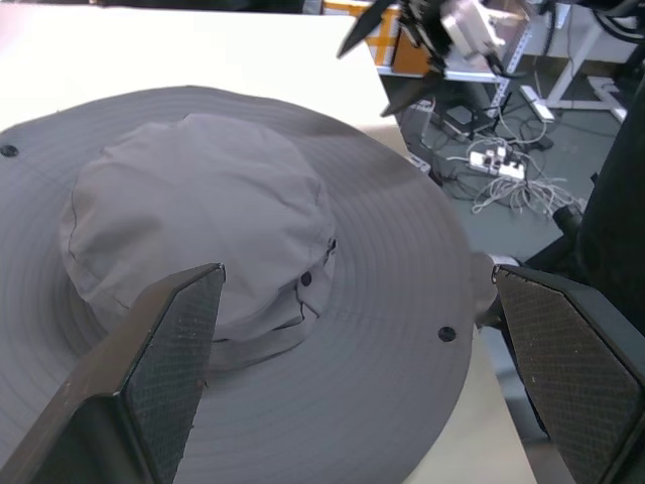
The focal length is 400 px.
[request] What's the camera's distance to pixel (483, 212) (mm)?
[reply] 1414
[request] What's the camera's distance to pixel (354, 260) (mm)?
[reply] 266
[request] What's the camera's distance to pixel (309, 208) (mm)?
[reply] 202
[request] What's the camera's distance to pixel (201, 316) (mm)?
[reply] 87
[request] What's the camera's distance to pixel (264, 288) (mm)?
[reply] 178
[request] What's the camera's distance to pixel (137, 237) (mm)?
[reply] 171
